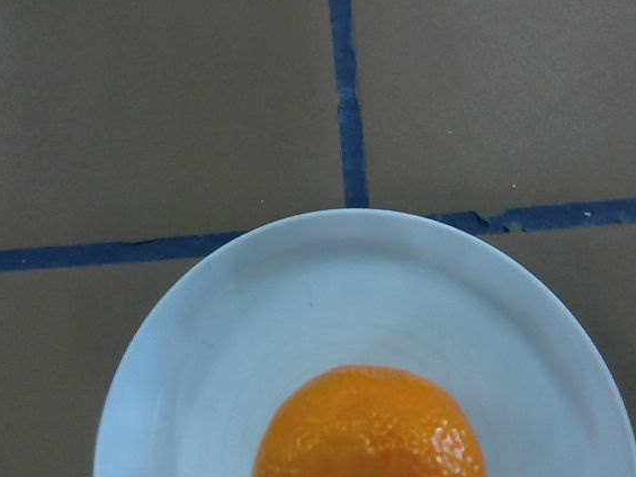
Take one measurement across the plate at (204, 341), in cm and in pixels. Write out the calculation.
Actual size ≈ 16.9 cm
Edge pixels: (125, 353), (598, 353)
Size in pixels = 598 − 125 = 473 px
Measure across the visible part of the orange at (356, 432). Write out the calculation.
Actual size ≈ 7.0 cm
Edge pixels: (267, 432), (473, 432)
Size in pixels = 473 − 267 = 206 px
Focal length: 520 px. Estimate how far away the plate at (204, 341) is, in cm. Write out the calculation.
Depth = focal length × actual size ÷ size in pixels = 520 × 16.9 ÷ 473 = 18.6 cm
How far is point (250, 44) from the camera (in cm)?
23.4
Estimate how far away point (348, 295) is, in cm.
19.9
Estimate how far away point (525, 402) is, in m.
0.184
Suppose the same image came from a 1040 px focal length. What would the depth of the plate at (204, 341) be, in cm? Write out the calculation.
Depth = focal length × actual size ÷ size in pixels = 1040 × 16.9 ÷ 473 = 37.2 cm
